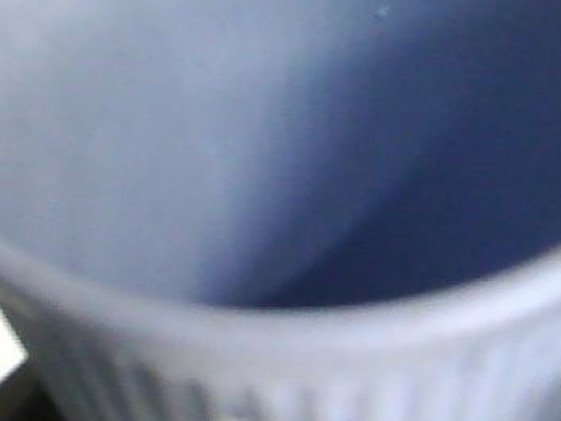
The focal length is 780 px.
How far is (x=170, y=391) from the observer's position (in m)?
0.06

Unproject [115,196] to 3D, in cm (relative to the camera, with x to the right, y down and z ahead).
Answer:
(-2.4, -0.2, 11.3)

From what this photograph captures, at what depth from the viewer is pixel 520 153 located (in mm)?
116

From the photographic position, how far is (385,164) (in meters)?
0.14

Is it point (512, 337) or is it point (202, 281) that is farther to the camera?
point (202, 281)

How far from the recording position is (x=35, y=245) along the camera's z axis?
0.10 metres

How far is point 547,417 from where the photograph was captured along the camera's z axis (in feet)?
0.27

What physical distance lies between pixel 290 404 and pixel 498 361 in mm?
17

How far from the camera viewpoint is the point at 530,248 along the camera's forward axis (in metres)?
0.12

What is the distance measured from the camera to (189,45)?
0.382ft

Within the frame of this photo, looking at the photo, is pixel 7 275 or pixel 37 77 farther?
pixel 37 77

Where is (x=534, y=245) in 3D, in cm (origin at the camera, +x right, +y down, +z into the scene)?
(3.8, 0.5, 11.5)

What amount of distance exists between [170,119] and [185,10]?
1.7cm

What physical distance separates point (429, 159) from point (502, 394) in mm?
67

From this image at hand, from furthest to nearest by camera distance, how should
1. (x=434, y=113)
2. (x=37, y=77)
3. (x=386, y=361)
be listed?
(x=434, y=113)
(x=37, y=77)
(x=386, y=361)

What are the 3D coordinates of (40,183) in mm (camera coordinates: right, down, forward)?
(-29, -3, 97)

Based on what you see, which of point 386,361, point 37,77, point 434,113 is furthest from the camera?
point 434,113

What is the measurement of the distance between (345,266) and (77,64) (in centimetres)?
6.4

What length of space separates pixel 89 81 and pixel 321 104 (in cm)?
4.2

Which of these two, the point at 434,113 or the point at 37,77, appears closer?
the point at 37,77

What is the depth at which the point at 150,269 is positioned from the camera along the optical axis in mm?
123

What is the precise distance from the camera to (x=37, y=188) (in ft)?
0.32
